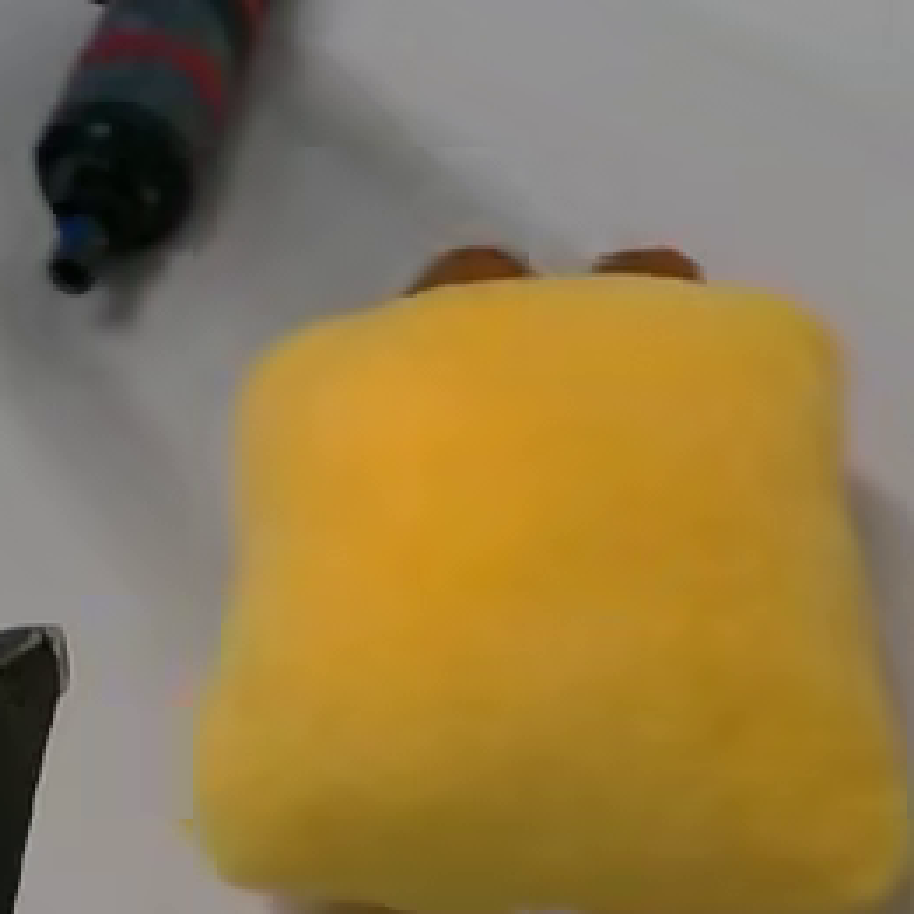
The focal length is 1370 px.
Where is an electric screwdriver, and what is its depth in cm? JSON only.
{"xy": [166, 40], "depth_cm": 30.0}
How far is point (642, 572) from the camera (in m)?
0.16
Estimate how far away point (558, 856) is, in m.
0.16
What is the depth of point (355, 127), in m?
0.31
